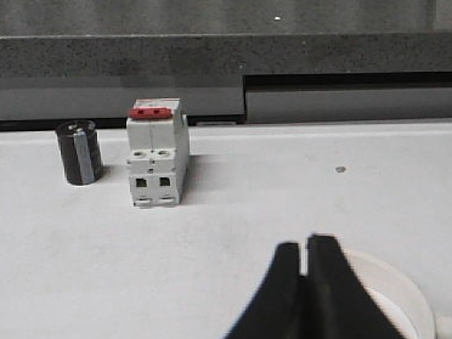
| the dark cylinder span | 0.05 m |
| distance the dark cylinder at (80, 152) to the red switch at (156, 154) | 0.07 m |
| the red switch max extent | 0.08 m |
